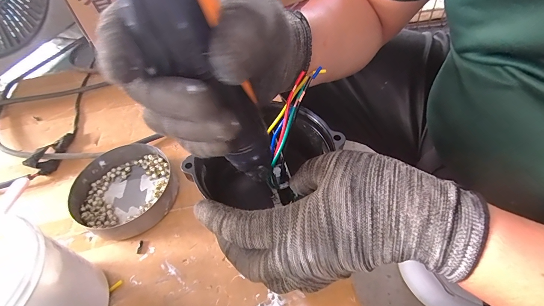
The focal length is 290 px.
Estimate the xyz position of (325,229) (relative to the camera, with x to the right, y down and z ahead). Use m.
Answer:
(0.034, 0.049, 0.188)

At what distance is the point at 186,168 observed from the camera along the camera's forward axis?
251 millimetres

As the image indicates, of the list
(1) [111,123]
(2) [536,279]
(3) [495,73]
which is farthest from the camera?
(1) [111,123]

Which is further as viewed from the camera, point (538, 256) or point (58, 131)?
point (58, 131)

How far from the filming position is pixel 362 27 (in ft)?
1.150

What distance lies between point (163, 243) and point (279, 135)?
161 millimetres

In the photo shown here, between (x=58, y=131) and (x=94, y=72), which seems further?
(x=94, y=72)

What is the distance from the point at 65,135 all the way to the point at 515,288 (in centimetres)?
49.0

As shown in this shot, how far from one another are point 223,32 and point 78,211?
27.5 centimetres

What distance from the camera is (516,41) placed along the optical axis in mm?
222

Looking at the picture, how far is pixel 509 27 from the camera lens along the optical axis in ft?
0.720

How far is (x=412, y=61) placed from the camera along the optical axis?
440 millimetres

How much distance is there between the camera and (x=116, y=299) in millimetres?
265

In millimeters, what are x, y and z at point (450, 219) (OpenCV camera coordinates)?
(108, 40, 177)

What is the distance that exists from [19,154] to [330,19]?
1.373 feet

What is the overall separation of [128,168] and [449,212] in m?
0.335

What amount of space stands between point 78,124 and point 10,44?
237 millimetres

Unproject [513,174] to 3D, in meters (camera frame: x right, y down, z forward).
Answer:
(0.199, 0.017, 0.241)

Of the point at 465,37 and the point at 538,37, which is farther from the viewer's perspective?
the point at 465,37

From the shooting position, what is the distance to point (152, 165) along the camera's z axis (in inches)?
13.77

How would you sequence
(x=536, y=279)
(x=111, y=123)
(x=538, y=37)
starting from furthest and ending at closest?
(x=111, y=123) → (x=538, y=37) → (x=536, y=279)

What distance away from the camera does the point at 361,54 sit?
0.371m

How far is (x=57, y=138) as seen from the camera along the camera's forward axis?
16.01 inches
